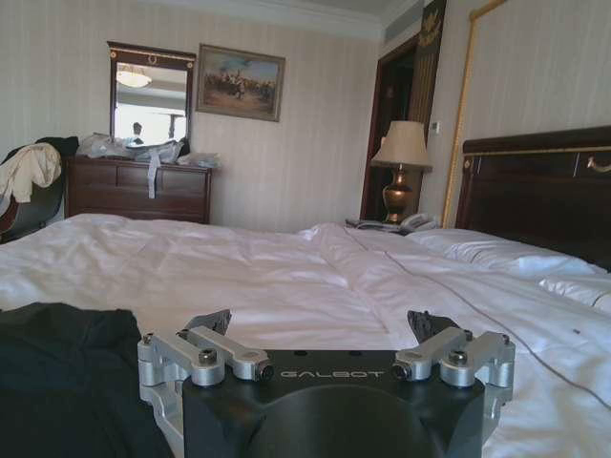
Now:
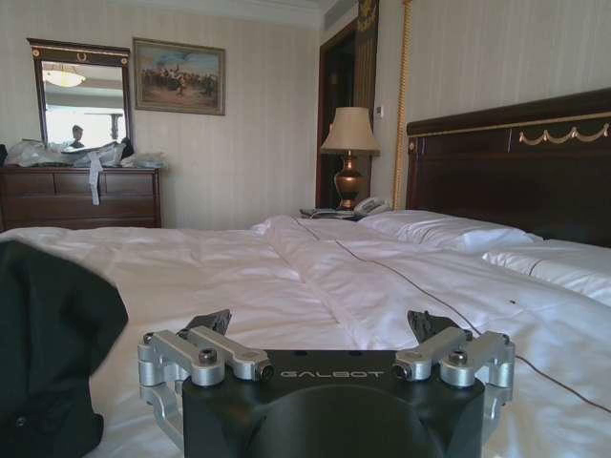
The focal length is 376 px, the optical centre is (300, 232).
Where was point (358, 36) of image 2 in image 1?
[419, 51]
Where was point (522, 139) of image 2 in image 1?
[591, 165]
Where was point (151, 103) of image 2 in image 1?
[210, 106]
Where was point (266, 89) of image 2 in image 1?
[321, 98]
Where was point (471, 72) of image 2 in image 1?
[538, 93]
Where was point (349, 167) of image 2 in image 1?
[400, 181]
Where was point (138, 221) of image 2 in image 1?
[188, 218]
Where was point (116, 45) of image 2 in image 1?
[184, 50]
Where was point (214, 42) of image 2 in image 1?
[275, 51]
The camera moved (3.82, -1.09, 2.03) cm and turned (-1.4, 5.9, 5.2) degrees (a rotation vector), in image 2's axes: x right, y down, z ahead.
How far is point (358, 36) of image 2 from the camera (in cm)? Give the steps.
Same point in image 1: (419, 51)
Lens distortion: small
With the camera's turn undone = (419, 51) rotated by (1.4, -5.9, -5.2) degrees = (362, 36)
Shift in x = 362 - 358 = 4 px, too small to triangulate
Depth by eye ≈ 296.4 cm
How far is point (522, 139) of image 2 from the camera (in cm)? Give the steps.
Same point in image 1: (591, 165)
Lens distortion: small
With the camera's turn undone = (591, 165) rotated by (1.4, -5.9, -5.2) degrees = (528, 138)
Shift in x = 528 - 522 = 6 px, too small to triangulate
Depth by eye ≈ 155.1 cm
